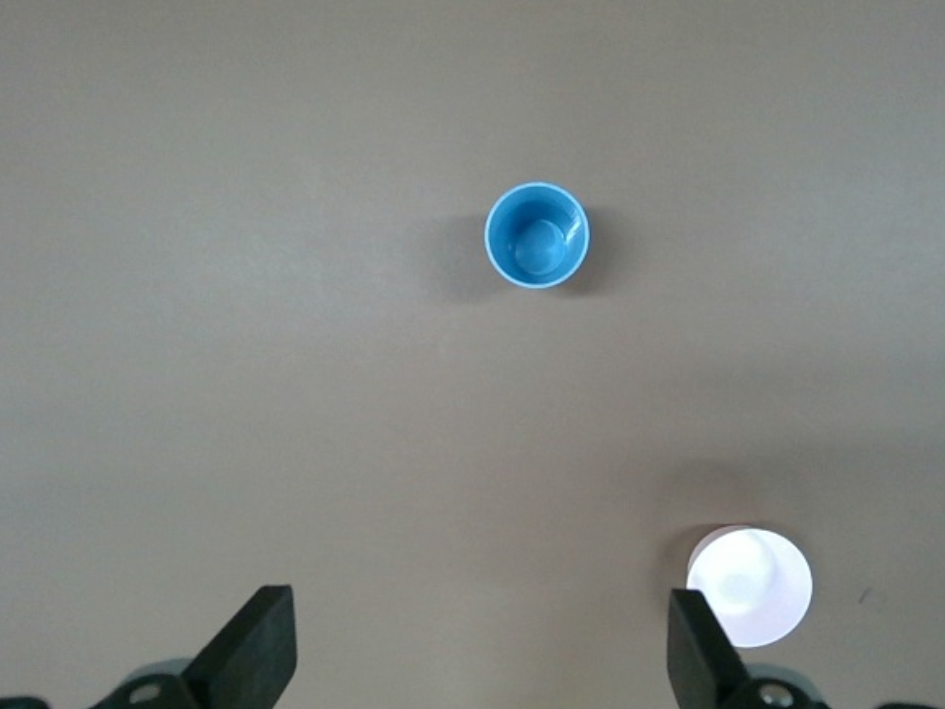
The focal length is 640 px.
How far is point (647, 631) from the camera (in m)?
0.656
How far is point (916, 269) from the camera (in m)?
0.600
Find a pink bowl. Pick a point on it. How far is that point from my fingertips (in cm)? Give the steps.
Where the fingertips would meet: pixel (481, 626), depth ≈ 16.4 cm
Pink bowl: pixel (749, 585), depth ≈ 63.9 cm
Ahead = object depth − fingertip depth = 63.9 − 16.4 = 47.5 cm
Right of the fingertips ≈ 24.1 cm
Down from the fingertips ≈ 13.9 cm
Total distance = √(ahead² + right² + down²) = √(47.5² + 24.1² + 13.9²) = 55.0 cm
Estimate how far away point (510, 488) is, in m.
0.642
